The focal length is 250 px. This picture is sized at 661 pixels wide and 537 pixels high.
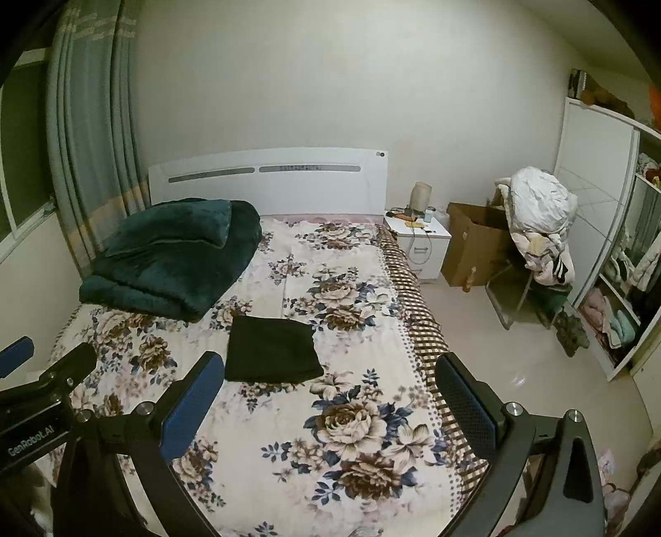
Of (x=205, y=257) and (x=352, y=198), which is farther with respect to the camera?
(x=352, y=198)

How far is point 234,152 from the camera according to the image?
1.408m

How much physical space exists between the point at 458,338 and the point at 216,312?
133.6cm

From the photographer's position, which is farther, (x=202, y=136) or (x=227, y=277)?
(x=202, y=136)

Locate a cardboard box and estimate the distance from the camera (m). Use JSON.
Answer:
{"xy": [475, 244], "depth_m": 1.497}

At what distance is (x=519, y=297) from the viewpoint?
1.556m

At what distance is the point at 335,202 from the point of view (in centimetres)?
159.6

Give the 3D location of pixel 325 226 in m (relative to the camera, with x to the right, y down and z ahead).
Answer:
(0.015, -0.316, 1.471)

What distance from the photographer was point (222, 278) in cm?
98.8

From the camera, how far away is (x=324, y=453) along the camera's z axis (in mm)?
520

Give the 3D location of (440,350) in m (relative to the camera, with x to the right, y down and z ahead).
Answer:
(0.405, 0.243, 0.780)

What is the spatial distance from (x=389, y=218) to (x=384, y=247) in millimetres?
425

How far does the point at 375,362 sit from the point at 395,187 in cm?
129.2

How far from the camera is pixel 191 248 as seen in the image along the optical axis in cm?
99.1

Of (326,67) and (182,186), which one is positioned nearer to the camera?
(326,67)

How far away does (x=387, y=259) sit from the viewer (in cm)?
121.6

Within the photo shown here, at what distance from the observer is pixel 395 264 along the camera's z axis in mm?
1191

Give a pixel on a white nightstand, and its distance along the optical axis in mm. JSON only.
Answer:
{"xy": [421, 240], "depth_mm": 1516}

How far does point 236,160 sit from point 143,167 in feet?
2.652
